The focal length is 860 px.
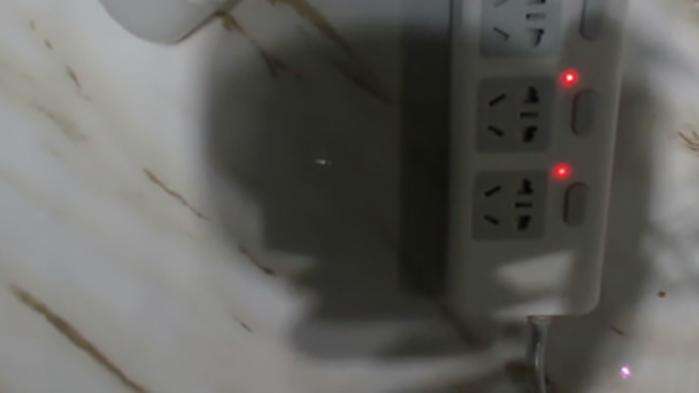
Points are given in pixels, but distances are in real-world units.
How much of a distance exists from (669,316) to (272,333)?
206 mm

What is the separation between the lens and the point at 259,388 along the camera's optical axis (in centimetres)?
45.2

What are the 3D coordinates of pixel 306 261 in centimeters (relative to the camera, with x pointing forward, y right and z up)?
(42.9, -2.1, -3.2)

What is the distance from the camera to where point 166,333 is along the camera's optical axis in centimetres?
44.0

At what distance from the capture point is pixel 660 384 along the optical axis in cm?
45.8

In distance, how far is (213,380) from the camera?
0.450 m

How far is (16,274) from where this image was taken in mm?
427

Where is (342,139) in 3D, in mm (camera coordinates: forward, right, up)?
(409, -3, 27)

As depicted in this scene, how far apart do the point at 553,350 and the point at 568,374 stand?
0.017 meters

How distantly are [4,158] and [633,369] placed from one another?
1.099 ft

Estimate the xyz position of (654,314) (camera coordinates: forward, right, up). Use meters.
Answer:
(0.444, 0.157, -0.061)

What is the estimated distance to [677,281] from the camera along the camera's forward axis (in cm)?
43.8

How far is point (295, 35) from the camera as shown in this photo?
392 mm

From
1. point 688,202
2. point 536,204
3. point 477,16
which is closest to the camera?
point 477,16

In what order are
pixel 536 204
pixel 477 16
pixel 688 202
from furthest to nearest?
pixel 688 202 → pixel 536 204 → pixel 477 16

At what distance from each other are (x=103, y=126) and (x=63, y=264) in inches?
2.97

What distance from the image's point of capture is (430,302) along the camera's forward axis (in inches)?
17.26

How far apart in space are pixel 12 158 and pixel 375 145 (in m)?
0.172

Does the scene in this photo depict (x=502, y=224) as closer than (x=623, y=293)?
Yes

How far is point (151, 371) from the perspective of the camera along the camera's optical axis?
44.7 centimetres

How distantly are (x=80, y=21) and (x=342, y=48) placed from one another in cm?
11.8

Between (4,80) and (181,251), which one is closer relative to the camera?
(4,80)

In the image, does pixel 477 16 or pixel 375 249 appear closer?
pixel 477 16
